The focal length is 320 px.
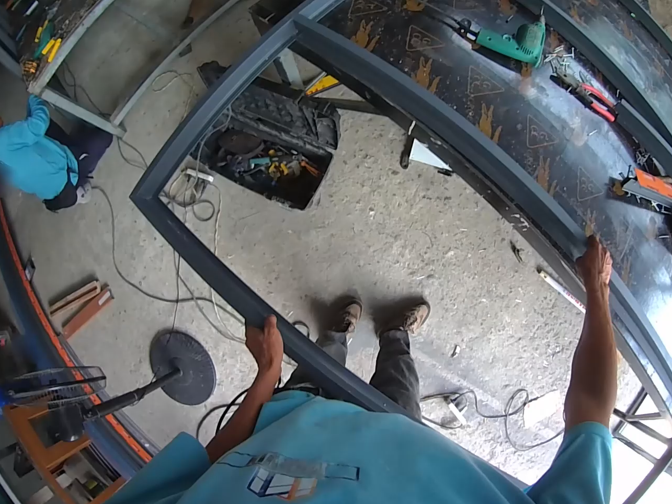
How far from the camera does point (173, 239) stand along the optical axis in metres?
0.59

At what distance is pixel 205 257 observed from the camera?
0.60 m

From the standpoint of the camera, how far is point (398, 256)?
132.8 cm

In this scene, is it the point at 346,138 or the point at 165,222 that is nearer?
the point at 165,222

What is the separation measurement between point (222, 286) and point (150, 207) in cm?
24.5

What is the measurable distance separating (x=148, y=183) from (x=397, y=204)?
0.99 meters

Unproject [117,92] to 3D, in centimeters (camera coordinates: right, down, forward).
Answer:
(-131.6, -93.0, 140.2)

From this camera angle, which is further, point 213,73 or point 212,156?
point 212,156

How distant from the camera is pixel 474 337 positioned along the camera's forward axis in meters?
1.30

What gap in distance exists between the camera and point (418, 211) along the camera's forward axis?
1.32 metres

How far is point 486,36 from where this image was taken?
0.54 meters

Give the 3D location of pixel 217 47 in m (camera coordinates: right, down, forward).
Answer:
(-0.685, -1.134, 1.435)

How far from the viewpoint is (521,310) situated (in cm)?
127.3

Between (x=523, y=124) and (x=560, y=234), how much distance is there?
0.818ft

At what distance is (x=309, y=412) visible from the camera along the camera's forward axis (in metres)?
0.37

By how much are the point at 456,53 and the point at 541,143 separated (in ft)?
0.90

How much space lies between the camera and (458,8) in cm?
58.3

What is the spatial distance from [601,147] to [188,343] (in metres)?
1.71

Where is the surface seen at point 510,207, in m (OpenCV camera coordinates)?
(0.354, -0.091, 0.581)

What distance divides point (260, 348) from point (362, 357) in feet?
2.91

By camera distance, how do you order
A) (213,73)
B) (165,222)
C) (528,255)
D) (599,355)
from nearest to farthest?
(599,355), (165,222), (213,73), (528,255)

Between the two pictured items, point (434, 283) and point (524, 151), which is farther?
point (434, 283)

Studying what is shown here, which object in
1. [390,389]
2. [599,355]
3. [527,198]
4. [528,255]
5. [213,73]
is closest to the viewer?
[599,355]
